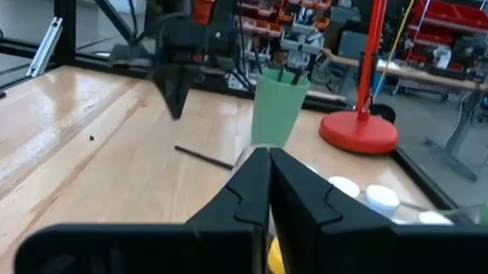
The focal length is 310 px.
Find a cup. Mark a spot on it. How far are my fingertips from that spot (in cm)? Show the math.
Where the fingertips would meet: at (267, 161), depth ≈ 10.9 cm
Cup: at (279, 96), depth ≈ 47.8 cm
Ahead = object depth - fingertip depth = 47.8 - 10.9 = 36.9 cm
Right of the fingertips ≈ 5.4 cm
Down from the fingertips ≈ -3.7 cm
Total distance = √(ahead² + right² + down²) = √(36.9² + 5.4² + (-3.7)²) = 37.5 cm
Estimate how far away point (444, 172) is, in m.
2.464
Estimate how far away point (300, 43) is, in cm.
220.4
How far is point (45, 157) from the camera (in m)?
0.397
